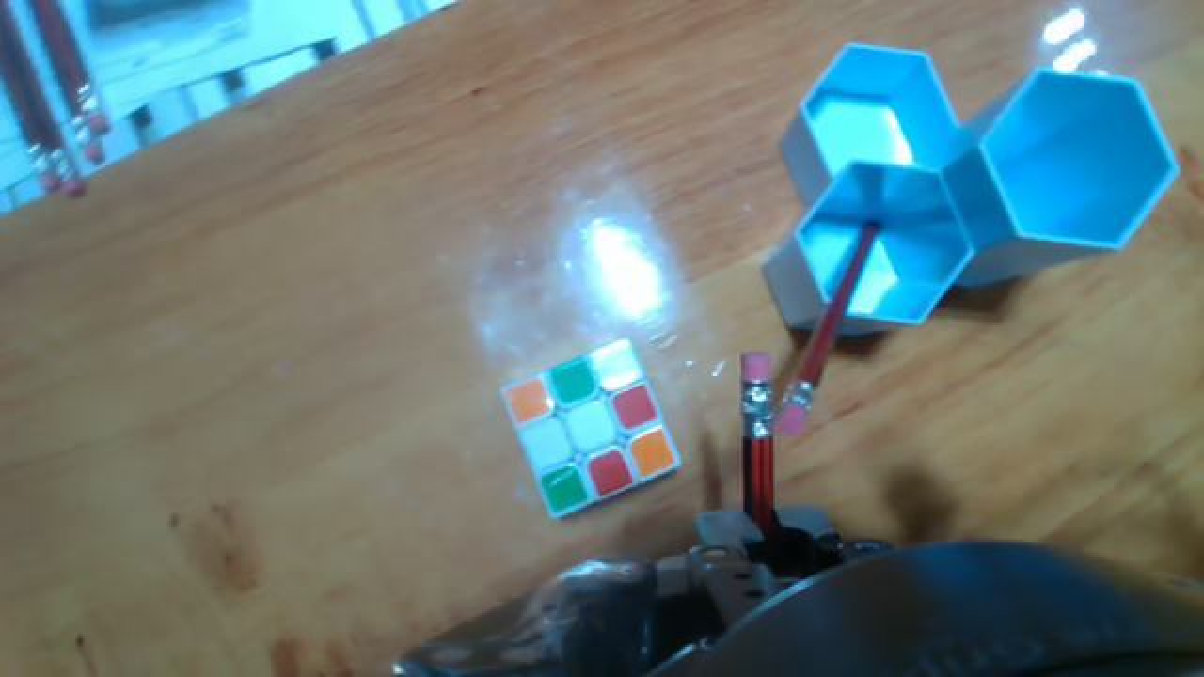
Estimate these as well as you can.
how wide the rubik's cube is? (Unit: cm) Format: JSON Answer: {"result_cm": 5.4}
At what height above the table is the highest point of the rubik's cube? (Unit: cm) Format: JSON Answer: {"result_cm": 5.6}
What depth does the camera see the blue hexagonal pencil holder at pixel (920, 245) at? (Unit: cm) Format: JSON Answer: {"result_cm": 36.0}
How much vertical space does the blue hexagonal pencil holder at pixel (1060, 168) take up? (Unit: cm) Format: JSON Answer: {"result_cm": 11.3}
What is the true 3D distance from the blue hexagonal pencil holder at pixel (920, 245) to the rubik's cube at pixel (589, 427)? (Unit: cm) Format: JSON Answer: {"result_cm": 16.1}
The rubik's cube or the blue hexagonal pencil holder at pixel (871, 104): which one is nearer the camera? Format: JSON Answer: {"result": "rubik's cube"}
